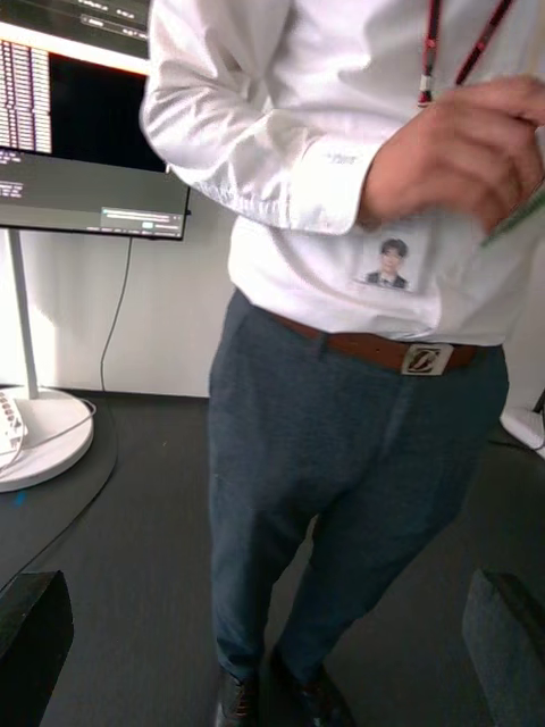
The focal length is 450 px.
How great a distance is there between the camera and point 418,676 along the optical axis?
3.623 feet

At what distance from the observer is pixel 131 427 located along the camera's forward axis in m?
1.796

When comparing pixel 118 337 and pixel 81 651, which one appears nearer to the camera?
pixel 81 651

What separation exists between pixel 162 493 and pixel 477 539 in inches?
43.43

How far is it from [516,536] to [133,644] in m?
1.314

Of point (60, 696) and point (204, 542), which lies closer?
point (60, 696)

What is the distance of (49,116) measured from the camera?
1.168 metres

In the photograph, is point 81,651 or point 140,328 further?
point 140,328

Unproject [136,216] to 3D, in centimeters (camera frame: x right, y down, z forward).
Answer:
(-42.7, -47.3, 142.3)

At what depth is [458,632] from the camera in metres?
1.225

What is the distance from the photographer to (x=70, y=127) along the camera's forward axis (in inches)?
47.34

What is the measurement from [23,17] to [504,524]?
209.8 cm

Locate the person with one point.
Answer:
(342, 342)

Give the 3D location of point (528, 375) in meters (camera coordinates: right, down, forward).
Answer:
(1.257, 0.057, 2.153)

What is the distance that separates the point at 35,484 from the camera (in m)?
1.466

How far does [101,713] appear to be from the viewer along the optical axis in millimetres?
944

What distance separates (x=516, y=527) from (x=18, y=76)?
208.2 cm

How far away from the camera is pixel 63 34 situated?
1.075m
